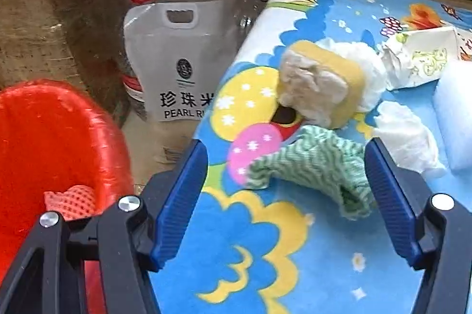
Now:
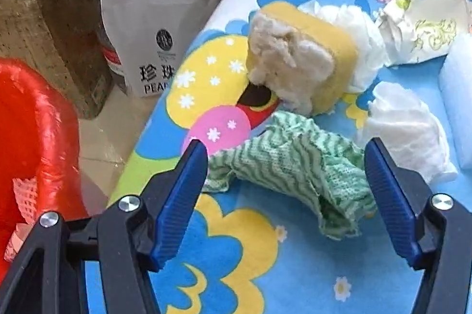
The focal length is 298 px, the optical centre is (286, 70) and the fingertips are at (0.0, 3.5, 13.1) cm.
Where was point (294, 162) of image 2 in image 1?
[321, 160]
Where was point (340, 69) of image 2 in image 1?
[352, 93]
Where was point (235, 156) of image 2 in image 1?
[274, 159]
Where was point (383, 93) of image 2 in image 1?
[385, 109]
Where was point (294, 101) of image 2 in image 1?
[316, 119]
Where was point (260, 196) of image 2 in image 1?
[292, 190]
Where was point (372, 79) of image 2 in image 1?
[377, 100]
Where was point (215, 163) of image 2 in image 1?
[257, 166]
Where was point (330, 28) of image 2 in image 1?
[343, 61]
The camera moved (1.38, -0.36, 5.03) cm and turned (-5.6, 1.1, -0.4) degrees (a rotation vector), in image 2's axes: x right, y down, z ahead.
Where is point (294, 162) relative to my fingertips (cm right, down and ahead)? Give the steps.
Match in image 1: (321, 160)
Lens distortion: small
With the camera's turn undone = (321, 160) rotated by (5.6, -1.1, 0.4) degrees = (314, 129)
Parallax in y = 129 − 162 = -33 px
Pixels from centre = 129 − 70 = 59 px
Depth = (focal length × move down − pixels from centre × move ahead) ÷ parallax = (298 × (-0.36) − 59 × 5.03) ÷ (-33) = (-107.28 − 296.77) ÷ (-33) = -404.05 ÷ (-33) = 12.2 cm
Right of the camera ≈ 0.4 cm
Down from the camera ≈ 3.9 cm
Offset = (right, down, depth) − fingertips = (0.4, 3.9, 12.2) − (0.0, 3.5, 13.1) = (0.4, 0.4, -0.9) cm
Would the fingertips close on that exact spot? yes
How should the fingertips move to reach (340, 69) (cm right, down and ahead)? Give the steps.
Match in image 1: (352, 93)
Lens distortion: small
With the camera's turn undone = (352, 93) rotated by (5.6, -1.1, 0.4) degrees = (346, 64)
Parallax in x = 346 − 340 = 6 px, too small to triangulate
Estimated depth ≈ 16.0 cm
Right of the camera = (x − centre x) × depth ÷ focal length = (340 − 286) × 16.0 ÷ 298 = 2.9 cm
Down from the camera = (y − centre y) × depth ÷ focal length = (69 − 70) × 16.0 ÷ 298 = -0.1 cm
Offset = (right, down, depth) − fingertips = (2.9, -0.1, 16.0) − (0.0, 3.5, 13.1) = (2.9, -3.6, 2.9) cm
Would the fingertips close on that exact spot? no
